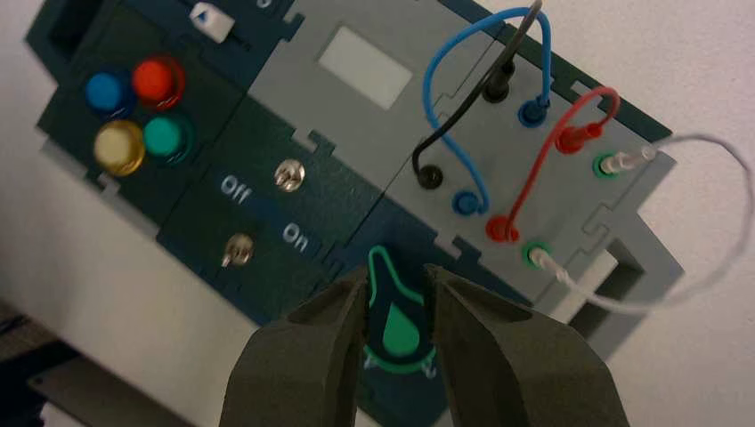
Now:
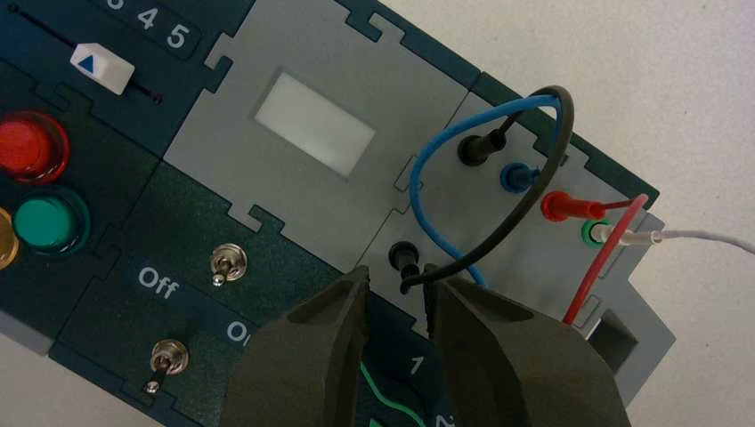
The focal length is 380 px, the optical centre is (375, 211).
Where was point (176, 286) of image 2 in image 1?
[250, 191]
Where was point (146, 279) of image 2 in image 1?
[228, 185]
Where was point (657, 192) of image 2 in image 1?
[669, 132]
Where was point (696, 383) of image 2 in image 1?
[735, 358]
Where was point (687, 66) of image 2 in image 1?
[739, 33]
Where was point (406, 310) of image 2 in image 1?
[428, 225]
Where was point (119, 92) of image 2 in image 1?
[222, 40]
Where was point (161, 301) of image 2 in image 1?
[237, 203]
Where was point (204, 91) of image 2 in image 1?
[281, 40]
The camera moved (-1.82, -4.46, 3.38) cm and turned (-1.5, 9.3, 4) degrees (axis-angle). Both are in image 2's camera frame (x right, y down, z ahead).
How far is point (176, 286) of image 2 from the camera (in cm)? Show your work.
Match in image 1: (250, 191)
Lens distortion: small
Corrected for the turn = (250, 191) rotated by (1.5, -9.3, -4) degrees = (175, 191)
Parallax in y = 191 - 286 = -95 px
Pixels from centre = 191 - 211 = -20 px
Depth = (focal length * move down - pixels from centre * move ahead) / parallax = (380 * (-4.46) - (-20) * 3.38) / (-95) = (-1694.8 - (-67.6)) / (-95) = -1627.2 / (-95) = 17.1 cm
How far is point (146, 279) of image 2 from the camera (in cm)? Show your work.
Match in image 1: (228, 185)
Lens distortion: small
Corrected for the turn = (228, 185) rotated by (1.5, -9.3, -4) degrees = (149, 186)
Parallax in y = 186 - 279 = -93 px
Pixels from centre = 186 - 211 = -25 px
Depth = (focal length * move down - pixels from centre * move ahead) / parallax = (380 * (-4.46) - (-25) * 3.38) / (-93) = (-1694.8 - (-84.5)) / (-93) = -1610.3 / (-93) = 17.3 cm
